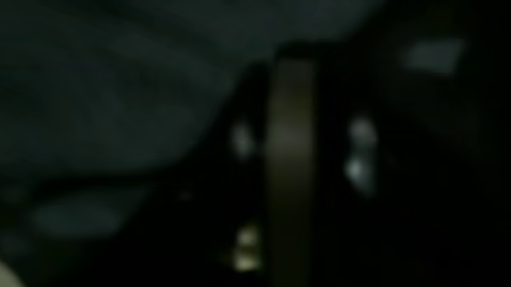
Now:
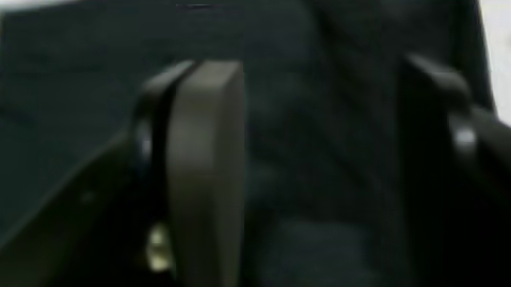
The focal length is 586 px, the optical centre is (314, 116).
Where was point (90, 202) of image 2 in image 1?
on the gripper
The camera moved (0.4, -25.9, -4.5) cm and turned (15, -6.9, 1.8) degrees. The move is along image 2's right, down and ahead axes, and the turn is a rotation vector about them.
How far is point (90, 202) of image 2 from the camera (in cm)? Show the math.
Match in image 1: it moves with the camera, so can't triangulate
Depth: about 7.8 cm
